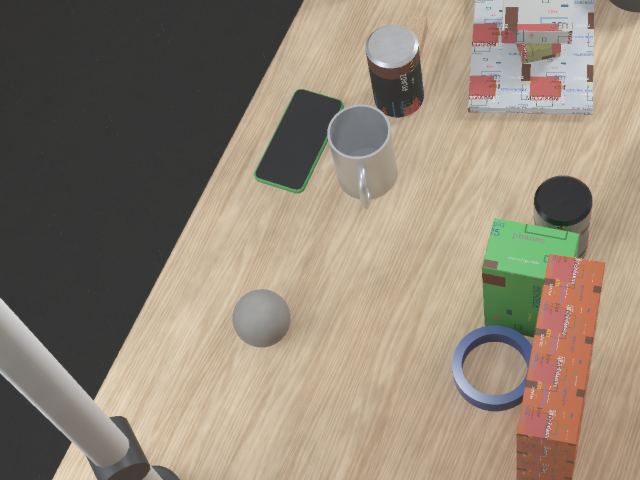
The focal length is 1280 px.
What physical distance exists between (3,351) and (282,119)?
29.40 inches

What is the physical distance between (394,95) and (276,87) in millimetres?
184

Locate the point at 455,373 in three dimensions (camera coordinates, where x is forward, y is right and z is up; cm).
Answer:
(148.2, 15.7, -15.5)

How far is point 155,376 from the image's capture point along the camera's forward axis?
5.110 feet

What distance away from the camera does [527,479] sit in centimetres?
129.6

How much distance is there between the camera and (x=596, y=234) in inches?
61.58

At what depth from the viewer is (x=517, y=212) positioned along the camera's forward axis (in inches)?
62.69

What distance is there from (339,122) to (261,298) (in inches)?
9.66

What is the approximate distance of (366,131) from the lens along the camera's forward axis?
1.62 metres

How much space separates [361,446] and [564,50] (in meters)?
0.59

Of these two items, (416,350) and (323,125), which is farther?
(323,125)

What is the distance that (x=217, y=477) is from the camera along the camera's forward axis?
58.60 inches

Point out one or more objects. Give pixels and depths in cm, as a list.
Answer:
- ball (261, 318): 150.0 cm

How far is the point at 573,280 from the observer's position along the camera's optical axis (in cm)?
123.9

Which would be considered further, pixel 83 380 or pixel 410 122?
pixel 83 380

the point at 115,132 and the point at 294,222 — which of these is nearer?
the point at 294,222

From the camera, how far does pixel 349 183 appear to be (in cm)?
160.2

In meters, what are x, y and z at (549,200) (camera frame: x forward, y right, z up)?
(1.457, 0.261, 0.045)
